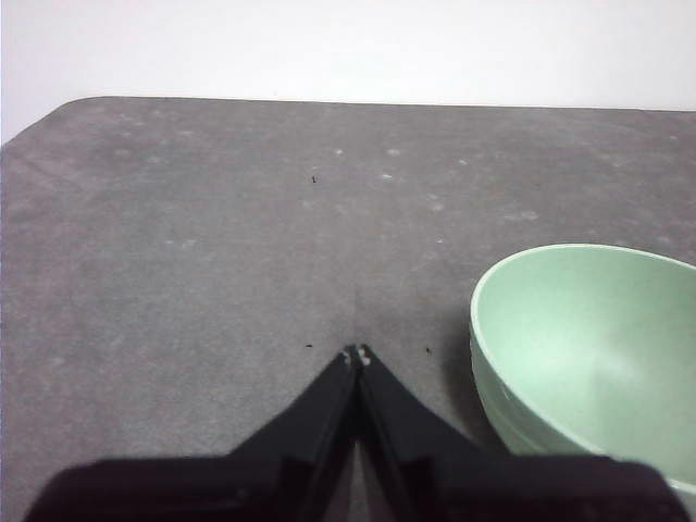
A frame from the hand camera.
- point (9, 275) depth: 35.3 centimeters
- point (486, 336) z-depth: 23.8 centimeters
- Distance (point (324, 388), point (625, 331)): 23.7 centimeters
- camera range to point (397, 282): 36.8 centimeters
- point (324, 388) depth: 10.3 centimeters
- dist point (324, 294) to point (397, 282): 5.6 centimeters
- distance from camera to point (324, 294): 35.2 centimeters
